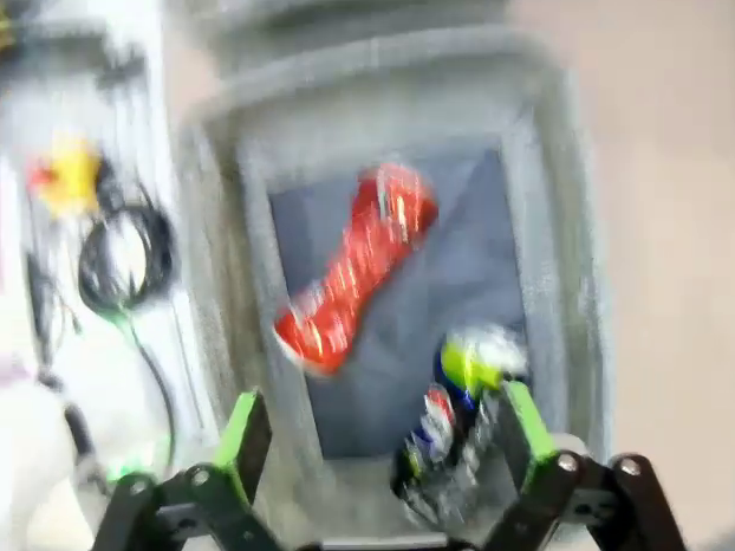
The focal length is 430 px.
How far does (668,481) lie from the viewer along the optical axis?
26.9 centimetres

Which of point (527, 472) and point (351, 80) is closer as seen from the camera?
point (527, 472)

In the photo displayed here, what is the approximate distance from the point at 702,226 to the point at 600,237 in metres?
0.158

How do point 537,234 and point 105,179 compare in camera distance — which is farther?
point 105,179

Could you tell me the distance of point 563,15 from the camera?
0.263 metres

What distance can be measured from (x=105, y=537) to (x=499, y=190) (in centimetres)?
27.3

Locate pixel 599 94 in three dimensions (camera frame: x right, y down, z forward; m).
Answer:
(0.171, -0.135, 0.265)

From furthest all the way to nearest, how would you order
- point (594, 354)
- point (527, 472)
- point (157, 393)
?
point (157, 393) → point (594, 354) → point (527, 472)

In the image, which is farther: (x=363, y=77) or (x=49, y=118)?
(x=49, y=118)

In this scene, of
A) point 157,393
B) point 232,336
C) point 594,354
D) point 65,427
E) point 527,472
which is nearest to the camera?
point 527,472

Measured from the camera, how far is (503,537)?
71mm

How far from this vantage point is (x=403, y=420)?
29.6 cm

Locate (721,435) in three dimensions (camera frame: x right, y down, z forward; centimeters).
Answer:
(30.4, 13.6, 25.9)

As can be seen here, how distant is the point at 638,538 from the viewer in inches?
2.55

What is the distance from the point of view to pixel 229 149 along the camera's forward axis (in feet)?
0.886

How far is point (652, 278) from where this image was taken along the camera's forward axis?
10.56 inches

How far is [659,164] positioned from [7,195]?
30.34 inches

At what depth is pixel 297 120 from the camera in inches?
10.70

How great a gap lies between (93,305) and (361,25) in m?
0.444

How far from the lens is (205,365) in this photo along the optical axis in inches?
9.12

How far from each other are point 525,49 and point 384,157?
12.2cm

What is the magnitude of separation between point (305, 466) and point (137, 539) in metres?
0.244

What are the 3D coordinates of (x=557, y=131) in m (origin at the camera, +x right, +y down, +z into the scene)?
(0.105, -0.080, 0.213)
